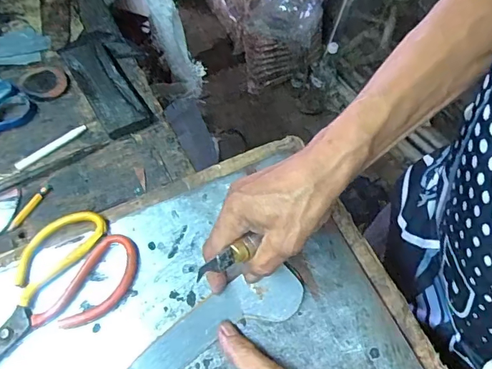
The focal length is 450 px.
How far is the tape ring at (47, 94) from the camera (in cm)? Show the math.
Opposite edges: (17, 83), (69, 83)
Actual size ≈ 6.4 cm
Apparent size = 69 − 17 = 52 px
Depth = focal length × actual size / apparent size = 450 × 6.4 / 52 = 55.4 cm
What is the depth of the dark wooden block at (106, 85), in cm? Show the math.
Opposite edges: (82, 34), (140, 130)
Actual size ≈ 14.0 cm
Apparent size = √((140 − 82)² + (130 − 34)²) = 112 px
Depth = focal length × actual size / apparent size = 450 × 14.0 / 112 = 56.2 cm
